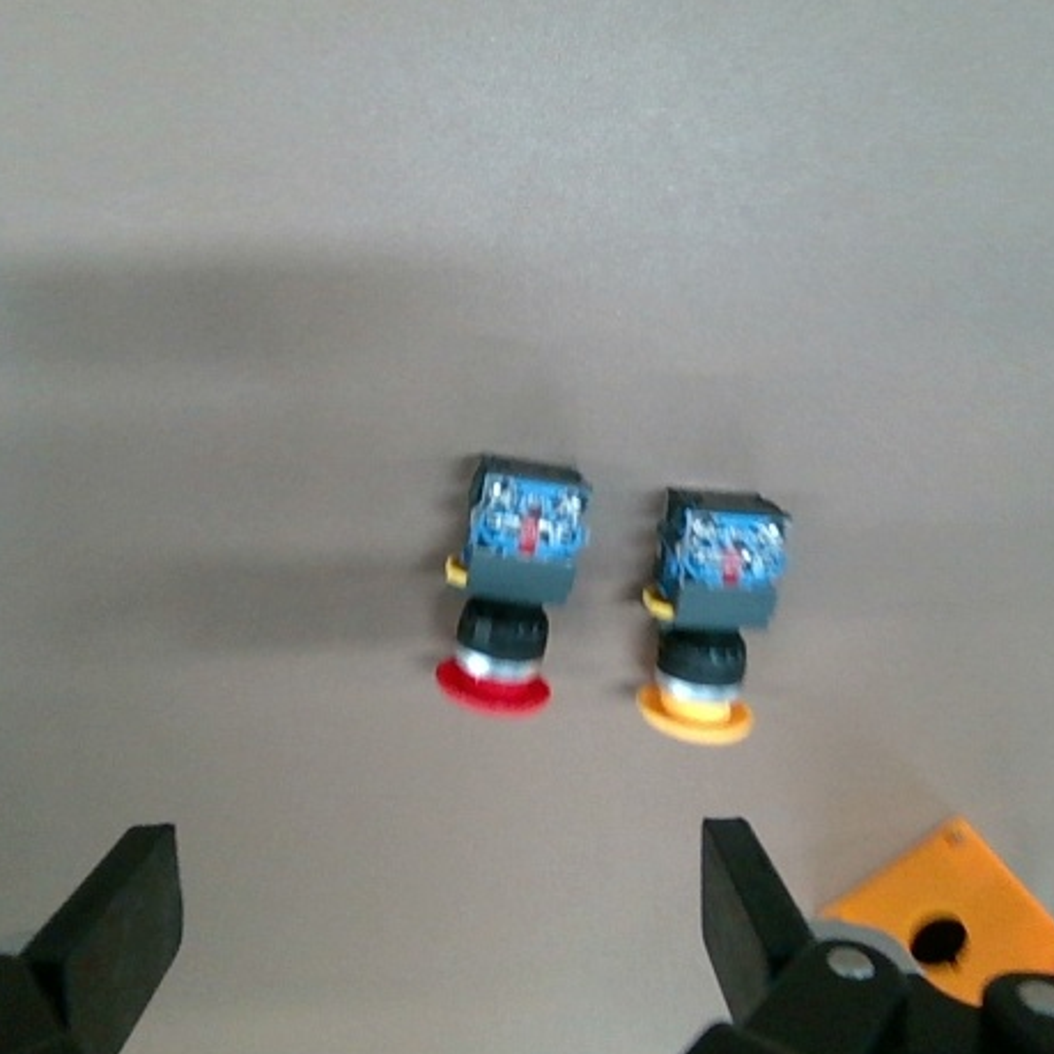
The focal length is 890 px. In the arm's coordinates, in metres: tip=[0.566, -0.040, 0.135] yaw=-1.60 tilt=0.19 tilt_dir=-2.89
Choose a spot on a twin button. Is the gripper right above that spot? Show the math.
Twin button: at (954, 935)
Spot straight below the gripper: (439, 574)
Error right in the image ≈ 0.175 m
Error up in the image ≈ -0.127 m
Image right, in the arm's axes = (cos(yaw), sin(yaw)) = (cos(-1.60), sin(-1.60)) = (-0.029, -1.000)
Image up, in the arm's axes = (-sin(yaw), cos(yaw)) = (1.000, -0.029)
Move = error right × image right + error up × image up = 0.175 × (-0.029, -1.000) + (-0.127) × (1.000, -0.029) = (-0.132, -0.171) m
New position = tip + move = (0.566, -0.040) + (-0.132, -0.171) = (0.434, -0.211) m
Length of the move = √((-0.132)² + (-0.171)²) = 0.216 m
Lined up (within 0.02 m)? 0.216 ≥ 0.02, so no
